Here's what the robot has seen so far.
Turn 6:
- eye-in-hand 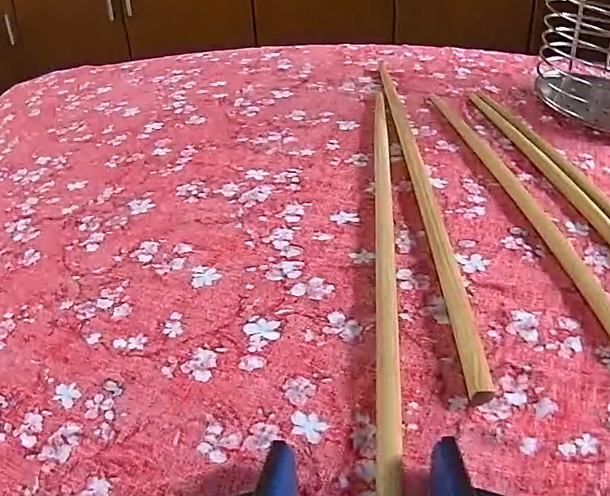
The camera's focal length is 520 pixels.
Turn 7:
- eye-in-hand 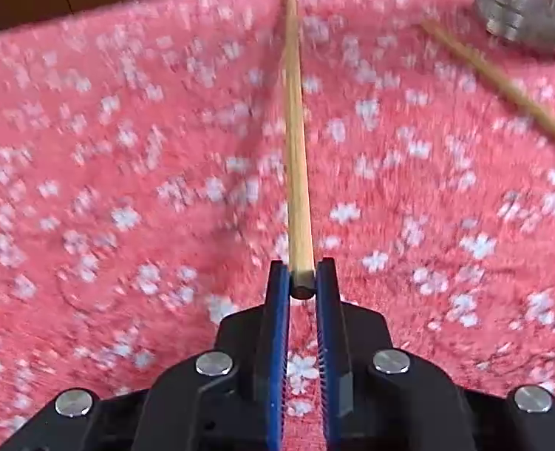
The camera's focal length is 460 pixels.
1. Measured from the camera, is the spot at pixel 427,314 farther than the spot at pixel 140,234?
no
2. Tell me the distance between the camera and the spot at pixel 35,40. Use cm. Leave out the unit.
30.8
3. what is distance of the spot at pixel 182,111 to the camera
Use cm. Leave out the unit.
22.5
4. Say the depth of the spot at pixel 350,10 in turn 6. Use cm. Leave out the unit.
127.2
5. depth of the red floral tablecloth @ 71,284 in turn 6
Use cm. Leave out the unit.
18.6
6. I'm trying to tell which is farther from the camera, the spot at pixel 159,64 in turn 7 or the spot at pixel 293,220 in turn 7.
spot at pixel 159,64 in turn 7
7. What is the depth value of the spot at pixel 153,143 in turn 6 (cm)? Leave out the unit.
27.3
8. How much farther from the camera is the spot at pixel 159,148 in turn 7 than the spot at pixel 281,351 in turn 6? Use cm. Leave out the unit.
5.6
